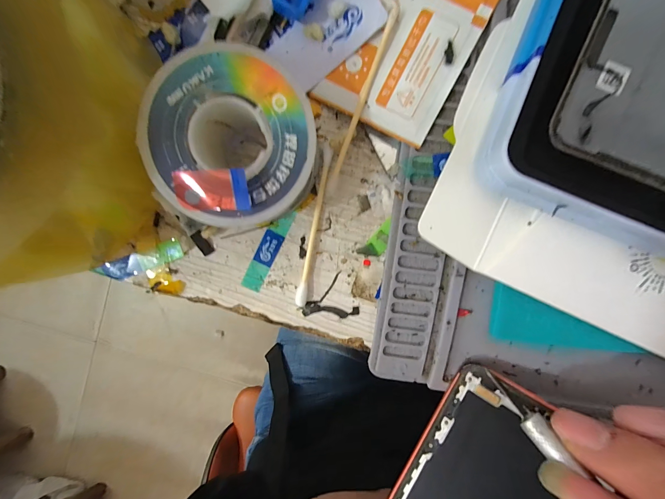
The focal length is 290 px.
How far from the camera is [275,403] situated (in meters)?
0.358

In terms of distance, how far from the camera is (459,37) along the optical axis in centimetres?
10.8

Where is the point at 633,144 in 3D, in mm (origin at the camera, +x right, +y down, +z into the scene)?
(98, -34, 96)

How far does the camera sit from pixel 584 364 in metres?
0.123

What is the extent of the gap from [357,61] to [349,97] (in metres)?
0.013

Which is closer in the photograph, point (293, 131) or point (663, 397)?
point (293, 131)

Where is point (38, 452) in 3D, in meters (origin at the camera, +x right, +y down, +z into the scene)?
(-0.967, 0.668, 0.966)

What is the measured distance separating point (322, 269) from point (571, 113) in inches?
4.01

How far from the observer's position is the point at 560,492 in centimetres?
8.7

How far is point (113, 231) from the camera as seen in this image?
0.122 m

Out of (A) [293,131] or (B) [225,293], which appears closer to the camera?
(A) [293,131]

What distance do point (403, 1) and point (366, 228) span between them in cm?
8.6

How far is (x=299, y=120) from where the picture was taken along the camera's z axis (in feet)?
0.298

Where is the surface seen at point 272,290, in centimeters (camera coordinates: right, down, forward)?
(-2.6, 1.8, 12.7)

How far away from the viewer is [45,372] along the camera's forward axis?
3.067ft

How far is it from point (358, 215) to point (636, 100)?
0.319 feet

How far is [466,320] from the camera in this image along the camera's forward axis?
12.2cm

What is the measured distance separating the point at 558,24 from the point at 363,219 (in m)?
0.087

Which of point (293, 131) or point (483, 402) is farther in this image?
point (483, 402)

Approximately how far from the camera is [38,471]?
978mm

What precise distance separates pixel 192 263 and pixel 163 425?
1.046m
